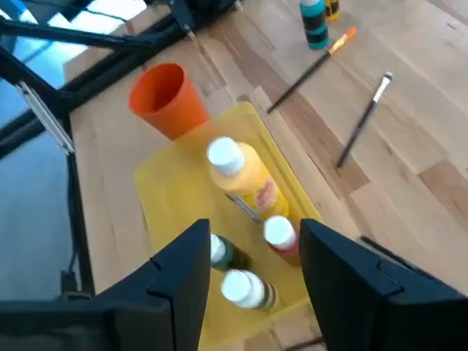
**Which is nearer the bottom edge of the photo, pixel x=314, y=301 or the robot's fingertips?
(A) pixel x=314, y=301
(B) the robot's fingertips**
A

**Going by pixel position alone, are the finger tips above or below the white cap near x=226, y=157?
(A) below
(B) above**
A

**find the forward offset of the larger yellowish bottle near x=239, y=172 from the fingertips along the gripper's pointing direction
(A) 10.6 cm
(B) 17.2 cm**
B

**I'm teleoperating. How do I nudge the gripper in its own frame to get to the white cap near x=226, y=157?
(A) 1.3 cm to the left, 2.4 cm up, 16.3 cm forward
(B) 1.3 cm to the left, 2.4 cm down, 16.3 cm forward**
B

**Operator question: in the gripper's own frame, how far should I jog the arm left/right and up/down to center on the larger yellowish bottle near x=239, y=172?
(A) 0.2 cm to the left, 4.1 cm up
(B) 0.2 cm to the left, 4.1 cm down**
B

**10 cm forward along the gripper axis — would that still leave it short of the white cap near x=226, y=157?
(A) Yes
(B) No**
A

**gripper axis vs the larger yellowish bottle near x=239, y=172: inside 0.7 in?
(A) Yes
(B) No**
B

